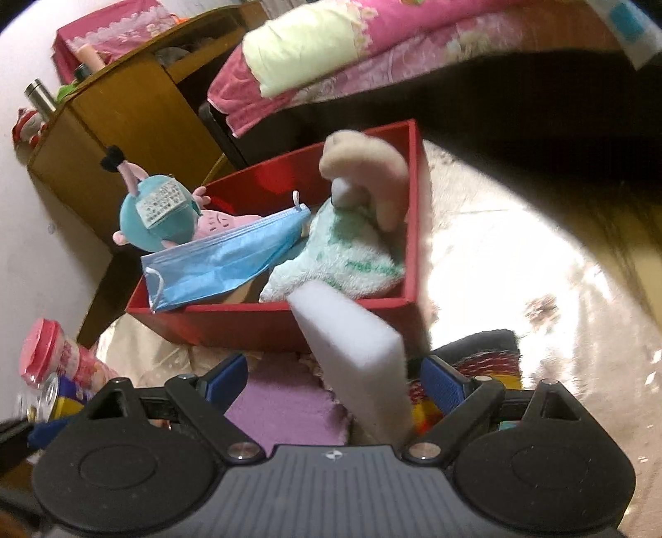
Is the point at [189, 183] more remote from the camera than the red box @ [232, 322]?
Yes
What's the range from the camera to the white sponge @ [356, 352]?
The white sponge @ [356, 352] sits about 10.4 cm away.
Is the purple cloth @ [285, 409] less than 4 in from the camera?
No
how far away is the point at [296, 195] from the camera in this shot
28.3 cm from the camera.
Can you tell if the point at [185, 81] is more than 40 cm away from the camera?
Yes
